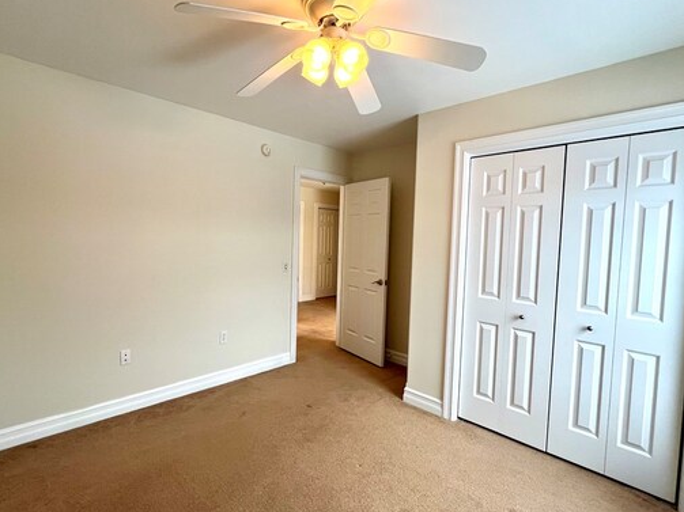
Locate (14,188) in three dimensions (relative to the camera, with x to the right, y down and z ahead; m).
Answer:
(-2.00, -0.42, 1.97)

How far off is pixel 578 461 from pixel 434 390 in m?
0.94

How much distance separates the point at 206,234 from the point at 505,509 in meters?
2.74

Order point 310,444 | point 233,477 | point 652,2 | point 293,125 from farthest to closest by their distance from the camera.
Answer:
1. point 293,125
2. point 310,444
3. point 233,477
4. point 652,2

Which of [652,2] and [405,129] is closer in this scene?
[652,2]

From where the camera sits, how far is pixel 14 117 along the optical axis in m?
1.95

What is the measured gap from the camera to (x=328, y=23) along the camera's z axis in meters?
1.33

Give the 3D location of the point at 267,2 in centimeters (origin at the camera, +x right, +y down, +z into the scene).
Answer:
(-33, -112, 147)

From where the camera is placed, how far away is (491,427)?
2.50 metres

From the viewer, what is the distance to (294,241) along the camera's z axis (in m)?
3.61

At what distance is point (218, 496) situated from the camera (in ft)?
5.79

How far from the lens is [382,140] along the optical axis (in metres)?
3.59

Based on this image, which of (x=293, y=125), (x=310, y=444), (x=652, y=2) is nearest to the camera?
(x=652, y=2)

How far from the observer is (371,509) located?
5.70 feet

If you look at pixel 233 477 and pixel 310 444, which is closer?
pixel 233 477

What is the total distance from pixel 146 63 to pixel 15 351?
1955mm

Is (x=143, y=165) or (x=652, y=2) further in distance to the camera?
(x=143, y=165)

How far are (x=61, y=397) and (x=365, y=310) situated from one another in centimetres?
273

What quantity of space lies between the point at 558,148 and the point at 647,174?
1.52ft

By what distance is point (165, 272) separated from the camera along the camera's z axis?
8.77 feet

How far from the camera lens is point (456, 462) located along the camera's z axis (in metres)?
2.16

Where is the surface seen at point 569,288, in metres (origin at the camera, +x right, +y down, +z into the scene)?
(1.39, 0.20, 2.18)

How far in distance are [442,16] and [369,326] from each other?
9.65 ft
